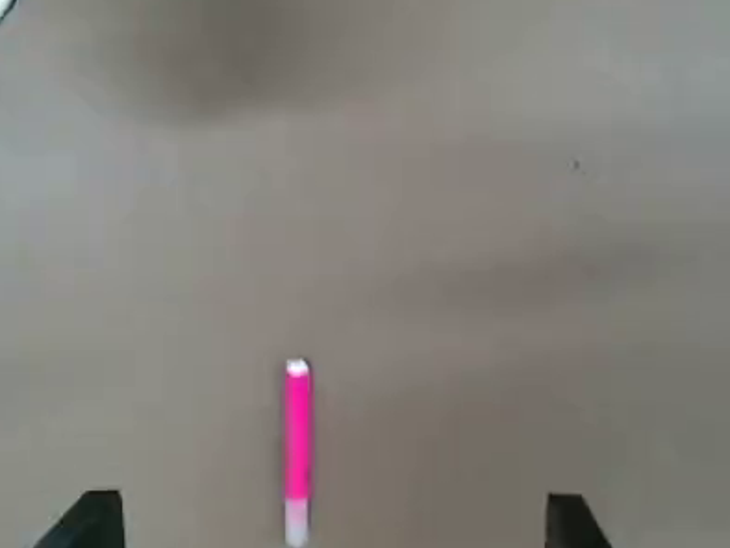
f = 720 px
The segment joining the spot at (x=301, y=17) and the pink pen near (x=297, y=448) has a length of 286 millimetres.
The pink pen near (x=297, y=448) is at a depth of 495 millimetres.
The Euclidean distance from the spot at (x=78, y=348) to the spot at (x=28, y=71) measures 181 millimetres.
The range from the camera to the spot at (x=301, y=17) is 458 millimetres.
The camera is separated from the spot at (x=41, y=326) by 476 millimetres.
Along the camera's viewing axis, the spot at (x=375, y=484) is 512 millimetres out.
